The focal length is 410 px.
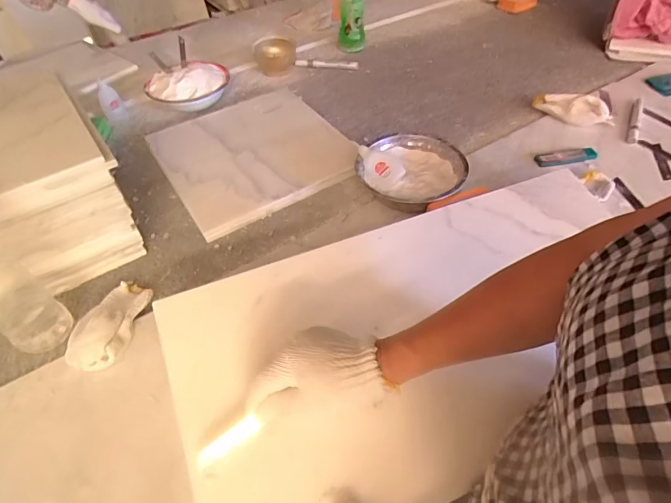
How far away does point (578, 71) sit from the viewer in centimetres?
88.5

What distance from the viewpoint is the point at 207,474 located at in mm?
383

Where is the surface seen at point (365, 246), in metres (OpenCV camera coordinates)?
(0.039, -0.007, 0.536)

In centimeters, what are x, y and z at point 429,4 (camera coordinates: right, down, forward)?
(25.7, -67.8, 113.8)

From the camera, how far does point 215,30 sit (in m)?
1.072

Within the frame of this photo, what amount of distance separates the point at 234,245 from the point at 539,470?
479mm

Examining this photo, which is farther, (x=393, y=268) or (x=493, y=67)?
(x=493, y=67)

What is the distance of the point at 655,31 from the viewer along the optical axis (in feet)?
2.904

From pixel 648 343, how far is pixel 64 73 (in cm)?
116.5

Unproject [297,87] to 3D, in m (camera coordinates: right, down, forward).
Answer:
(-0.081, -0.351, 0.887)

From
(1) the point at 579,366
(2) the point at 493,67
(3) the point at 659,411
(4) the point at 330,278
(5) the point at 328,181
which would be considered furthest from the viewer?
(2) the point at 493,67

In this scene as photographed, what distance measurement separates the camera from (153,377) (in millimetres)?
460

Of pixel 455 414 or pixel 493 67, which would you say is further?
pixel 493 67

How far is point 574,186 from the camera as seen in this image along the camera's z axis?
0.601 m

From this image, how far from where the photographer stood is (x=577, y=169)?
66.4cm

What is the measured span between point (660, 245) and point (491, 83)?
0.790m

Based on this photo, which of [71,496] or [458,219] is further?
[458,219]

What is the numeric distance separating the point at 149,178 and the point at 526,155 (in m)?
0.650

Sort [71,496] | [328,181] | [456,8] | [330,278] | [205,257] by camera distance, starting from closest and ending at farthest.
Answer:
1. [71,496]
2. [330,278]
3. [205,257]
4. [328,181]
5. [456,8]

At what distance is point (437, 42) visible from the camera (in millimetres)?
981

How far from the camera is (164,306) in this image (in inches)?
18.48

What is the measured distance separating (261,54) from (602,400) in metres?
0.939

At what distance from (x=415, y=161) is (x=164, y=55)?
0.753m
